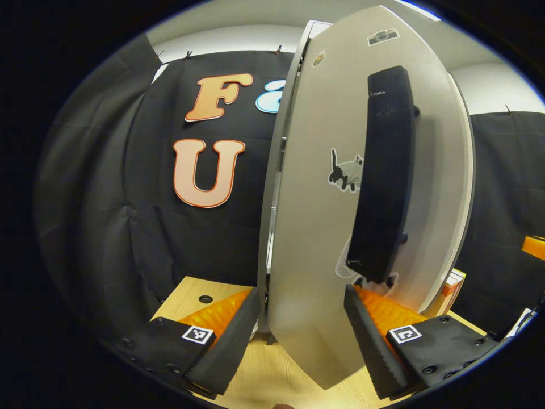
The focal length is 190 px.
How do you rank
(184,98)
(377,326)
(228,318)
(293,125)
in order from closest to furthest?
1. (377,326)
2. (228,318)
3. (293,125)
4. (184,98)

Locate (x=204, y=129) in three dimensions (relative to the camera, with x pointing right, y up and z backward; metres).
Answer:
(-0.306, 0.360, -0.682)

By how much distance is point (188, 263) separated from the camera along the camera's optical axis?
774 millimetres

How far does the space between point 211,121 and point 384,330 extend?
849 millimetres

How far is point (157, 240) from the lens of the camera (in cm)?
73.9

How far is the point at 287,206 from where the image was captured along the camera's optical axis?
0.284 meters

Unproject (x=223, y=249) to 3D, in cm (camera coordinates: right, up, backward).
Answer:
(-22.2, -22.3, -76.2)

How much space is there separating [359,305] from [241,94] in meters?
0.886

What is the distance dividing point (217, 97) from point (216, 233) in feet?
2.248

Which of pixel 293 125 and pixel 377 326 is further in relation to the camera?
pixel 293 125

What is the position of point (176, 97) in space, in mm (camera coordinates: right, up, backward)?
(-508, 590, -656)

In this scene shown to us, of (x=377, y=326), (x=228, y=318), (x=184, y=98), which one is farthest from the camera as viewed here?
(x=184, y=98)

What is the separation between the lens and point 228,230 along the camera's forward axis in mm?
748

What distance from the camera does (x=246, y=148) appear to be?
2.283 feet

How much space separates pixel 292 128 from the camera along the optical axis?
11.10 inches

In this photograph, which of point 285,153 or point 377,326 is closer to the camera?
point 377,326

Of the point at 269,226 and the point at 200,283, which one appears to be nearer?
the point at 269,226

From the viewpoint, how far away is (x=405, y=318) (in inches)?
2.56

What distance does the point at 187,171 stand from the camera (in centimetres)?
70.3

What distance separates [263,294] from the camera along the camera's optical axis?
1.150 feet

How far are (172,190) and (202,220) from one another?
0.692 feet

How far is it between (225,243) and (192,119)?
2.106 feet
